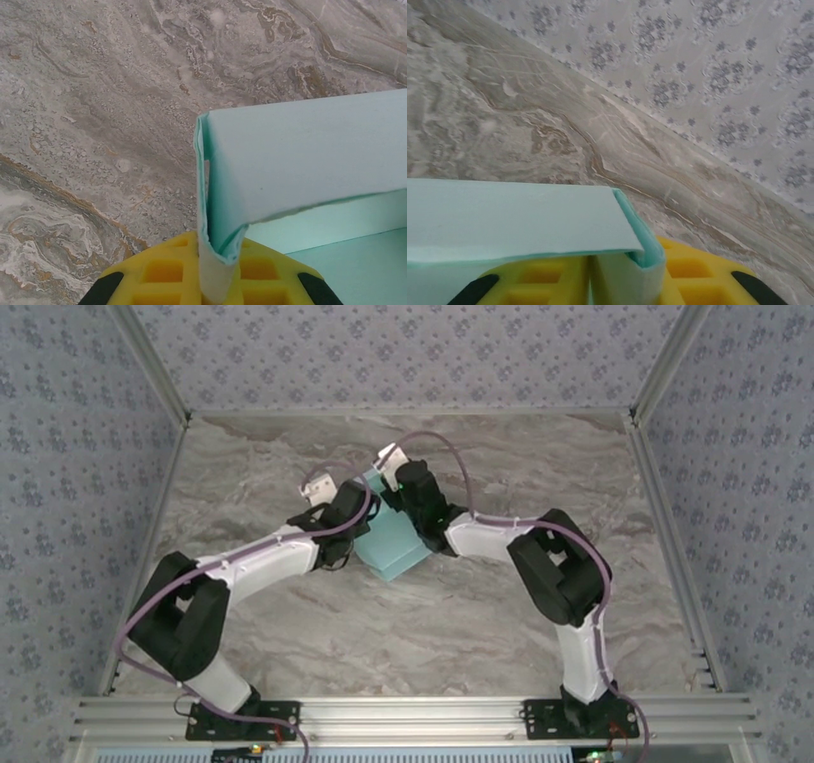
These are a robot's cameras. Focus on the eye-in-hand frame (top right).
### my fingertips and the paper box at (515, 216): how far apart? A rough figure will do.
about 4 cm

